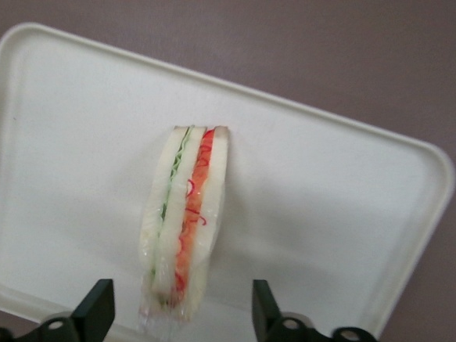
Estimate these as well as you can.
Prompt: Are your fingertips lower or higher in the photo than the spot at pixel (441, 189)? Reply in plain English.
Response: In the photo, the fingertips appear lower than the spot at pixel (441, 189).

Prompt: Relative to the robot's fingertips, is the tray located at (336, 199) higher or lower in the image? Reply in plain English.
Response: The tray located at (336, 199) is higher in the image.

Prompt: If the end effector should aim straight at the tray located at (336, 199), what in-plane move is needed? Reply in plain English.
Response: Approximately 4.7 inches right and 1.2 inches up.

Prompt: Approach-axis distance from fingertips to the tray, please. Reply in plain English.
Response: Estimated 3.7 inches.

